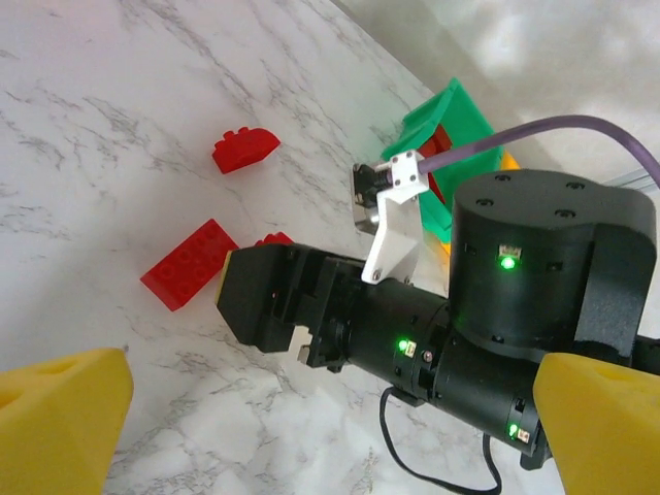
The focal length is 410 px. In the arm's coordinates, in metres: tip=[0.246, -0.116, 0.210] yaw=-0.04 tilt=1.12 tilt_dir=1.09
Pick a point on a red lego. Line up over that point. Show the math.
Red lego: pixel (191, 265)
Going straight down, the gripper lands at: (108, 403)
Gap right in the image: about 0.028 m
Gap up in the image: about 0.087 m
Image right, in the arm's axes = (cos(yaw), sin(yaw)) = (cos(-0.04), sin(-0.04)) = (0.999, -0.040)
Image up, in the arm's axes = (-sin(yaw), cos(yaw)) = (0.040, 0.999)
Move = gap right * image right + gap up * image up = 0.028 * (0.999, -0.040) + 0.087 * (0.040, 0.999) = (0.031, 0.086) m
New position = tip + move = (0.246, -0.116) + (0.031, 0.086) = (0.277, -0.030) m
Length of the move = sqrt(0.031^2 + 0.086^2) = 0.091 m
Lined up already (within 0.02 m)? 0.091 >= 0.02, so no
